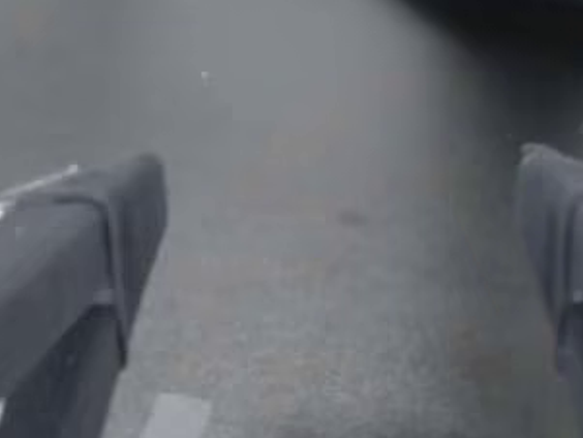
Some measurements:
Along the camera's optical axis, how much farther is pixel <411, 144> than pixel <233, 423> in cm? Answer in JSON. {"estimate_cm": 12.7}
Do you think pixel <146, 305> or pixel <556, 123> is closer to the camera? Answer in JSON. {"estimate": "pixel <146, 305>"}
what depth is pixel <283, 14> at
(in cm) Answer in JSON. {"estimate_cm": 61.7}
